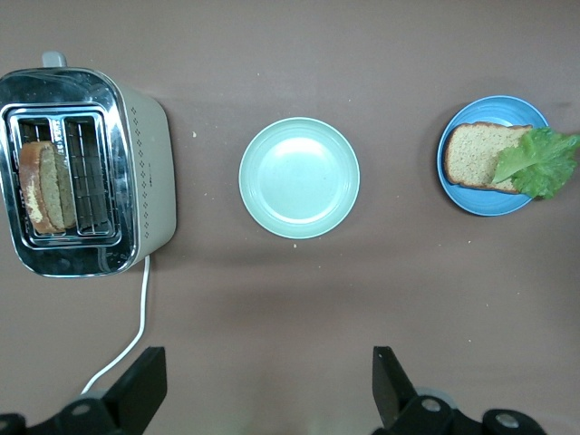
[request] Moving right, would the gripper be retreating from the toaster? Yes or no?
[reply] Yes
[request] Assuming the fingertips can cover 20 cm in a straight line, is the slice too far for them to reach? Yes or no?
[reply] Yes
